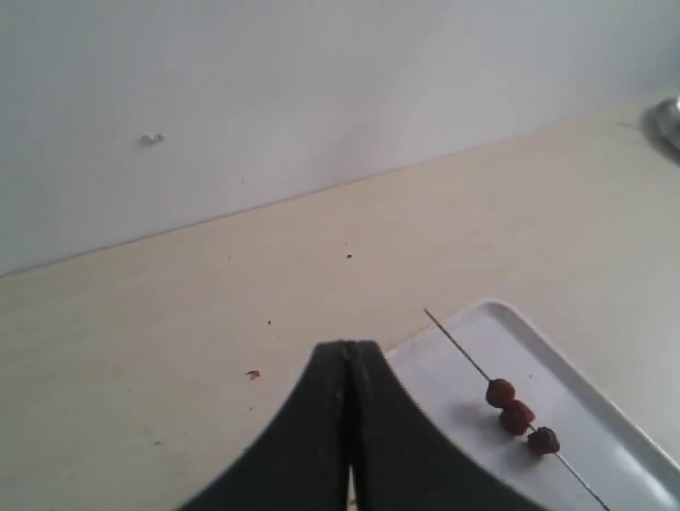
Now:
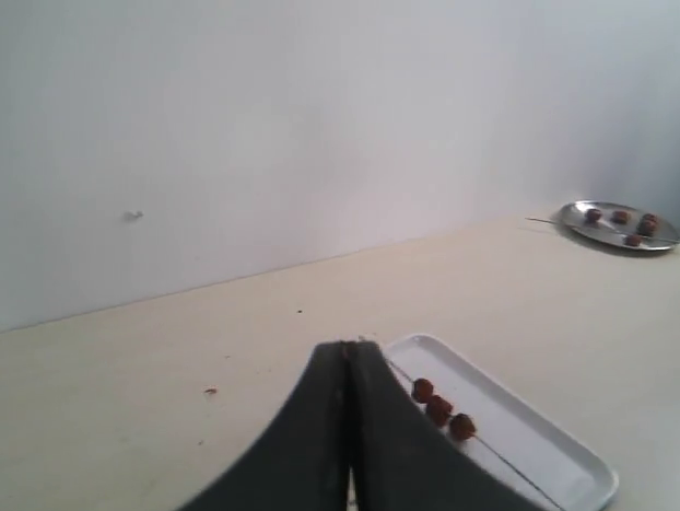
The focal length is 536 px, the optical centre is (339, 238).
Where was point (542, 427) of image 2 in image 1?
[635, 441]
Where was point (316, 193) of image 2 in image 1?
[375, 103]
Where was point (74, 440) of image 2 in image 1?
[102, 440]
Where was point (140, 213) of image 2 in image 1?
[159, 136]
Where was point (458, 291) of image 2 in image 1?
[534, 233]
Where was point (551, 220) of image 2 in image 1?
[642, 126]
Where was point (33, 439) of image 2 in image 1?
[53, 437]
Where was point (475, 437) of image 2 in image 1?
[556, 455]
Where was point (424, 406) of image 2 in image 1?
[499, 412]
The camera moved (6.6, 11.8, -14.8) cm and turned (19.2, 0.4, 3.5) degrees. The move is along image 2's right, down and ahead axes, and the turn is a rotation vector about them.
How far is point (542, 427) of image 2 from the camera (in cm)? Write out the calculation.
Match in image 1: (635, 441)
Lens distortion: small
Without the rotation = (635, 441) rotated by (-19.2, -0.4, -3.5) degrees = (712, 660)
Disparity in y = 660 − 427 = 233 px
Pixels from centre = 660 − 238 = 422 px
Depth = (focal length × move down − pixels from centre × move ahead) / disparity = (536 × 11.8 − 422 × (-14.8)) / 233 = (6324.8 − (-6245.6)) / 233 = 12570.4 / 233 = 54.0 cm
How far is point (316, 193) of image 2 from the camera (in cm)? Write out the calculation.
Match in image 1: (375, 103)
Lens distortion: small
Without the rotation = (375, 103) rotated by (-19.2, -0.4, -3.5) degrees = (368, 284)
Disparity in y = 284 − 193 = 91 px
Pixels from centre = 284 − 238 = 46 px
Depth = (focal length × move down − pixels from centre × move ahead) / disparity = (536 × 11.8 − 46 × (-14.8)) / 91 = (6324.8 − (-680.8)) / 91 = 7005.6 / 91 = 77.0 cm
